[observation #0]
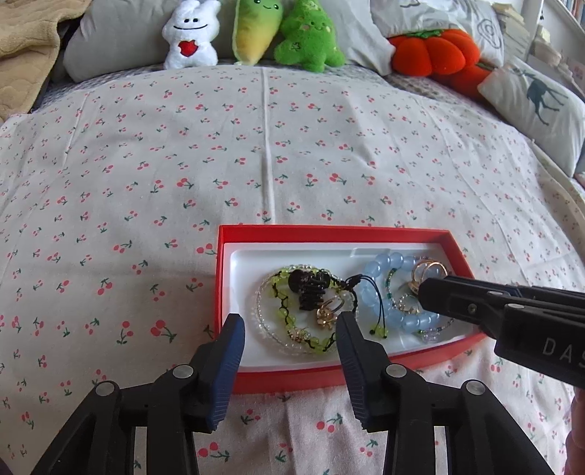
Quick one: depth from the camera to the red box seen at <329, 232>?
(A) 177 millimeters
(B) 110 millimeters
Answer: (A) 177 millimeters
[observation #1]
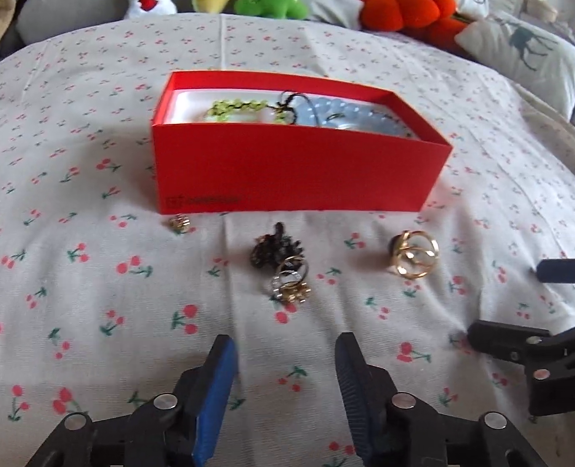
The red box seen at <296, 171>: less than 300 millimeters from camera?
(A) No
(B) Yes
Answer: (B) Yes
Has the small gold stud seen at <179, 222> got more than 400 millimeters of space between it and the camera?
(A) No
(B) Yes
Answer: (A) No
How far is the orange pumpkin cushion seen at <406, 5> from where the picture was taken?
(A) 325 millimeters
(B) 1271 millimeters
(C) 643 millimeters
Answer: (C) 643 millimeters
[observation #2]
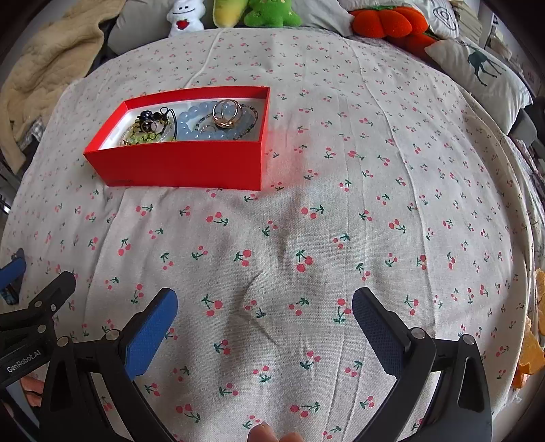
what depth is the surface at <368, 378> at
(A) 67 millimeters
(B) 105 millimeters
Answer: (B) 105 millimeters
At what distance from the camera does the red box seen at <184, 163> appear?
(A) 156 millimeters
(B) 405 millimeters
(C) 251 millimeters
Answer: (A) 156 millimeters
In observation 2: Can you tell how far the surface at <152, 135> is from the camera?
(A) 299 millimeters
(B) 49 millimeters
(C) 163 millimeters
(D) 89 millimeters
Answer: (C) 163 millimeters
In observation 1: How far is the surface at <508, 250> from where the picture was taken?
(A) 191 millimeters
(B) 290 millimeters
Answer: (A) 191 millimeters
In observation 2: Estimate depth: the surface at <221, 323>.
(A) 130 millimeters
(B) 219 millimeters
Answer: (A) 130 millimeters
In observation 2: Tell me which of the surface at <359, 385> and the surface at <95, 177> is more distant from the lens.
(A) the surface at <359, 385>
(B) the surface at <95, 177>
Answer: (B) the surface at <95, 177>
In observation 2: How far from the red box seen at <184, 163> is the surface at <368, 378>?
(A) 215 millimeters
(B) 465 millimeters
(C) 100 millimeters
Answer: (A) 215 millimeters
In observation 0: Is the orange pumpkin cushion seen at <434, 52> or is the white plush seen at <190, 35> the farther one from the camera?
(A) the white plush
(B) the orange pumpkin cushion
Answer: (B) the orange pumpkin cushion
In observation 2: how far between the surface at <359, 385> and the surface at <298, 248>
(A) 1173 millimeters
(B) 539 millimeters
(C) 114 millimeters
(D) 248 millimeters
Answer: (C) 114 millimeters
